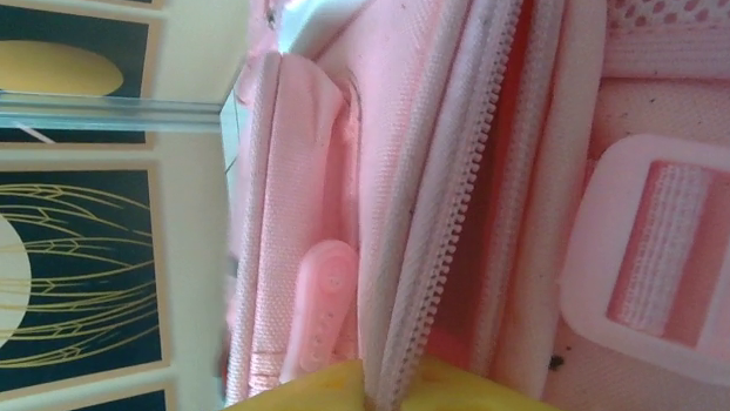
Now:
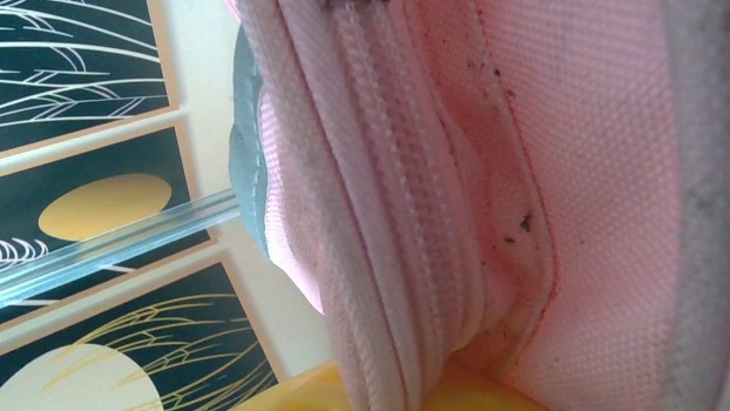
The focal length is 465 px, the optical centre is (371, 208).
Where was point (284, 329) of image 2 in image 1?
[183, 259]
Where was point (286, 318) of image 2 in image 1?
[190, 250]
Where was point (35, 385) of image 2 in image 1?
out of view
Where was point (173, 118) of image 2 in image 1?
[150, 16]
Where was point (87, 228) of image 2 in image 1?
[18, 81]
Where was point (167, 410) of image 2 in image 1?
[33, 293]
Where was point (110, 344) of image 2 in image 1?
out of view
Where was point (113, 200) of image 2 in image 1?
[56, 66]
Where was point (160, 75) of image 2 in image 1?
out of view
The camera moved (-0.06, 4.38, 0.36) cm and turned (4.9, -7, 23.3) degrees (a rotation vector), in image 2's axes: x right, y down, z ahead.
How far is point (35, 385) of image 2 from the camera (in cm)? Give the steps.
Match in image 1: out of view, so can't triangulate
Depth ≈ 65.7 cm
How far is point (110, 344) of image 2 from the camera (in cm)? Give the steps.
Match in image 1: out of view, so can't triangulate
Depth ≈ 70.0 cm
